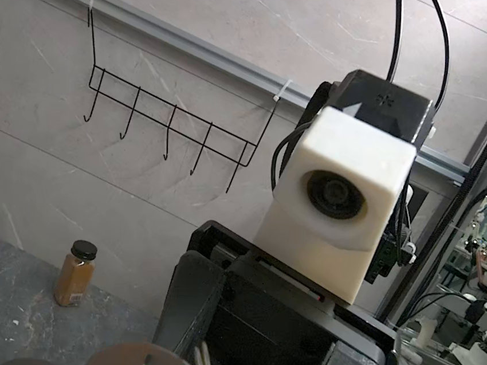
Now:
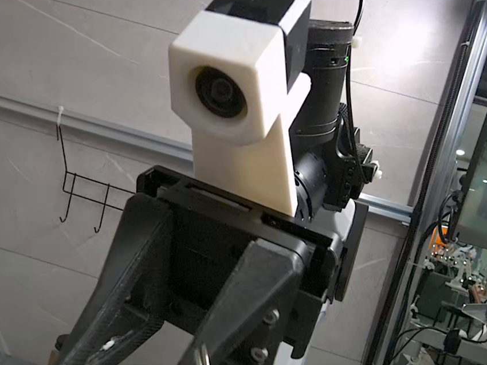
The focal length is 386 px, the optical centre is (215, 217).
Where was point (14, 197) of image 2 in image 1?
[35, 85]
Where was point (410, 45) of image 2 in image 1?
out of view
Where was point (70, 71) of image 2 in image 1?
out of view
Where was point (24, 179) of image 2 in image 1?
[48, 66]
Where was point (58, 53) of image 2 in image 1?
out of view
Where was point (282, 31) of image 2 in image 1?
moved
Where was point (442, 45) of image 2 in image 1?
out of view
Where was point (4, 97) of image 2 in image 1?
out of view
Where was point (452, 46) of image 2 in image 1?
out of view
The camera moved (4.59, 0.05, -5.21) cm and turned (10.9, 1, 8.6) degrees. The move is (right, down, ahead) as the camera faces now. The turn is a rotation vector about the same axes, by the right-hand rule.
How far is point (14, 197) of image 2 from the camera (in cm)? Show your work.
Same point in image 1: (35, 85)
Lens distortion: small, but non-square pixels can throw off triangulation
Estimated depth ≈ 83.4 cm
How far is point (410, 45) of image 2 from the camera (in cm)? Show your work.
Same point in image 1: out of view, so can't triangulate
Estimated depth ≈ 74.7 cm
